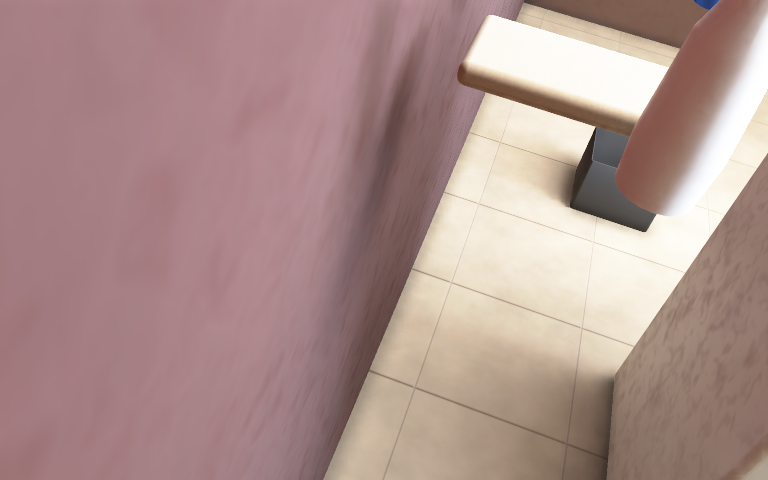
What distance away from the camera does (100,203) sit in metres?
0.195

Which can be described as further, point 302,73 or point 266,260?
point 266,260

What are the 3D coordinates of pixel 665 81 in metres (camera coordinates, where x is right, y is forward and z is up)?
(0.184, 0.442, 0.103)

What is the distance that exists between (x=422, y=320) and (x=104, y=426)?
1.287m

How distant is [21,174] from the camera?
0.519ft

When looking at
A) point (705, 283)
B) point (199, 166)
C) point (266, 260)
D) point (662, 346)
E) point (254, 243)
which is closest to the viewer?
point (199, 166)

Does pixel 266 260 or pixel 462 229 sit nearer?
pixel 266 260

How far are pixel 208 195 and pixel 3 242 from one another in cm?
11.3

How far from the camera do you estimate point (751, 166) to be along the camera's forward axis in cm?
221.2

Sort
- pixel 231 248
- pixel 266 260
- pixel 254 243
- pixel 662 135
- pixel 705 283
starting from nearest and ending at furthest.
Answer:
pixel 231 248 → pixel 254 243 → pixel 266 260 → pixel 662 135 → pixel 705 283

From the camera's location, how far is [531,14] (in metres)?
2.780

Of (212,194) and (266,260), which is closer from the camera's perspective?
(212,194)

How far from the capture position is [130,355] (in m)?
0.250

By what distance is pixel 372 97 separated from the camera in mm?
514

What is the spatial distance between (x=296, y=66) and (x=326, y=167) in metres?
0.130

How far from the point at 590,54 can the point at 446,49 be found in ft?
0.953

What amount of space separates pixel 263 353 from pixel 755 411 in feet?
2.182

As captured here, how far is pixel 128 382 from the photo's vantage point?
0.256m

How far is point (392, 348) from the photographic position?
1447 mm

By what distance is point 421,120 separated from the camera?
850 mm

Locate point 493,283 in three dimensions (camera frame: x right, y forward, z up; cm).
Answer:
(26.4, 163.6, -10.5)

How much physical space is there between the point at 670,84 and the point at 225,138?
305mm

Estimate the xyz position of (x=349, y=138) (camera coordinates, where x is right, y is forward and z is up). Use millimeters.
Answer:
(-25, 484, 73)
